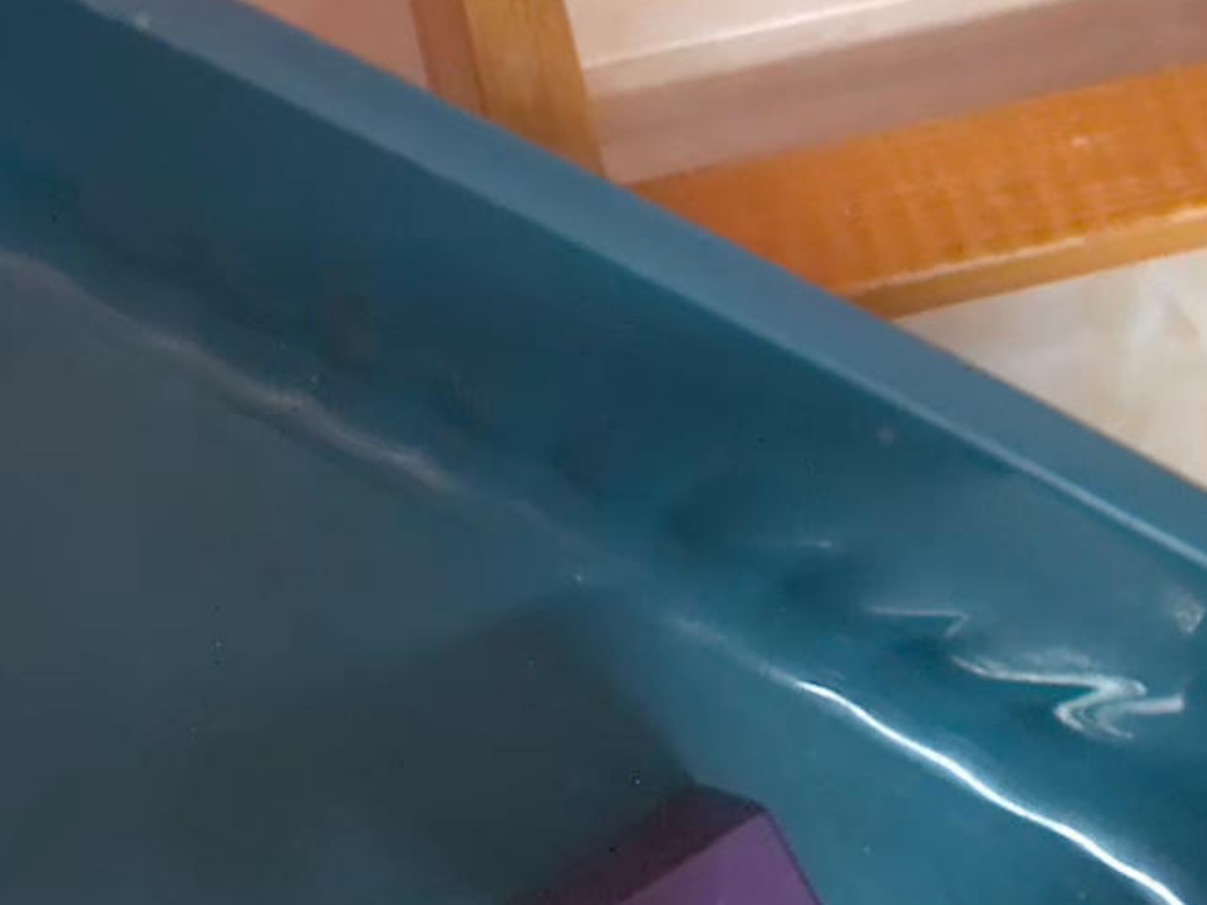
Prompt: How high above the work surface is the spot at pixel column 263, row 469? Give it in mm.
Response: 0 mm.

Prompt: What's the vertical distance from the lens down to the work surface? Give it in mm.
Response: 157 mm.

